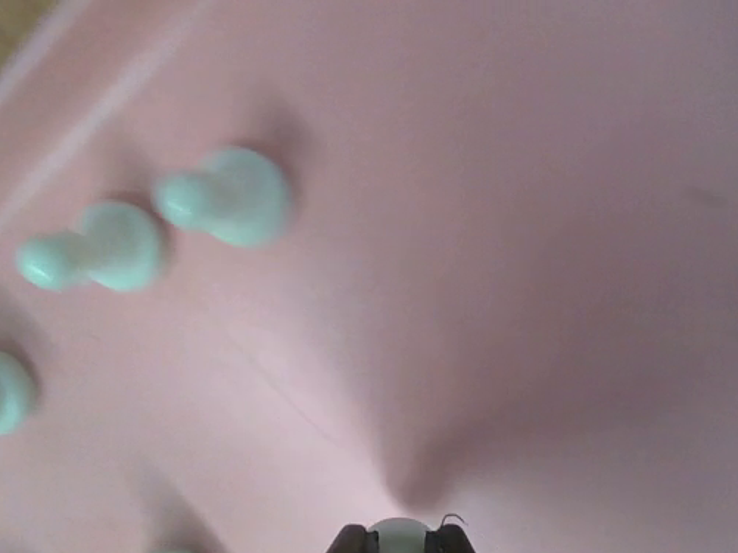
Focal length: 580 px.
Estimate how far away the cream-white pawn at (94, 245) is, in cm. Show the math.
Actual size ≈ 2.2 cm
Edges: (26, 244), (162, 247)
Size in pixels = √((162 - 26)² + (247 - 244)²) = 136 px
Distance = focal length · actual size / size in pixels = 580 · 2.2 / 136 = 9.4 cm
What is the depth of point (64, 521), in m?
0.128
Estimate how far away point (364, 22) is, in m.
0.089
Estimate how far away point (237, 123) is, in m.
0.096
